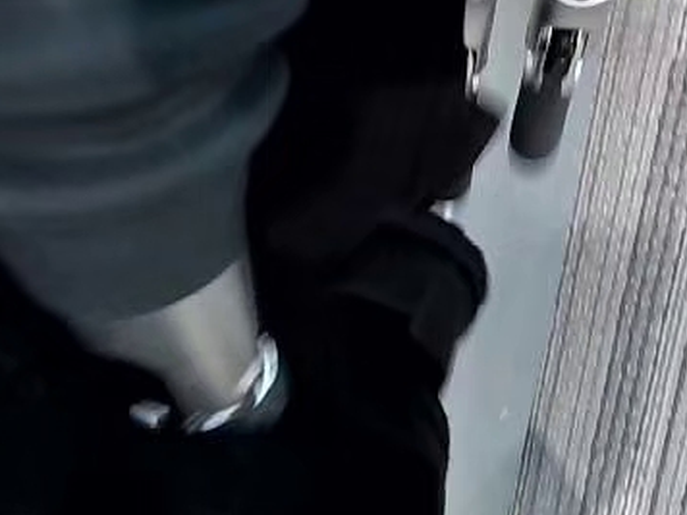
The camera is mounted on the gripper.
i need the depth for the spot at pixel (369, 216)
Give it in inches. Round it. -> About 4 in
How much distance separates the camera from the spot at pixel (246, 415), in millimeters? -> About 87 mm
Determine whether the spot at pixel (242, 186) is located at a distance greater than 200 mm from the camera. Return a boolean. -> False
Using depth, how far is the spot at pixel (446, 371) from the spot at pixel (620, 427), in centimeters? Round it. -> About 29 cm
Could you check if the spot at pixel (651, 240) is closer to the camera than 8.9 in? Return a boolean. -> False
